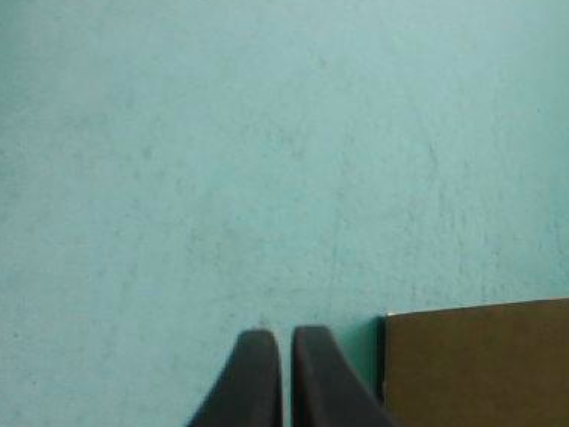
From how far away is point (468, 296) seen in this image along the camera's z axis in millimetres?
366

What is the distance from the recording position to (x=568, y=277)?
1.379 ft

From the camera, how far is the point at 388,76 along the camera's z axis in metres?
0.382

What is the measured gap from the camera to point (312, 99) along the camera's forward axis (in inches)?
13.53

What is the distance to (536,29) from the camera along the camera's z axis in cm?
49.0

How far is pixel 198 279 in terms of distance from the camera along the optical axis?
0.912ft

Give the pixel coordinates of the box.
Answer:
(510, 420)

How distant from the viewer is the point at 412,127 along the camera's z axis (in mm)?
381

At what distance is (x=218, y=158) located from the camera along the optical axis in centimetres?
30.1

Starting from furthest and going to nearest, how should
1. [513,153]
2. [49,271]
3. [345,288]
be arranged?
[513,153] > [345,288] > [49,271]

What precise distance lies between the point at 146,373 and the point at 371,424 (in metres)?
0.179

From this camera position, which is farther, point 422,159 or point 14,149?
point 422,159

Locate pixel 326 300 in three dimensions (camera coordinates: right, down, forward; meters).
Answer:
(0.017, 0.036, 0.312)

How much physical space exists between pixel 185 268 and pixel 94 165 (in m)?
0.050

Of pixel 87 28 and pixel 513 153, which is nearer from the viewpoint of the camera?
pixel 87 28

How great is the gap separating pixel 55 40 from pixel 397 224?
17.2 centimetres

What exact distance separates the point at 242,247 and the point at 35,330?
0.088 metres

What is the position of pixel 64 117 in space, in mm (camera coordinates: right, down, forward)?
(-78, -34, 265)
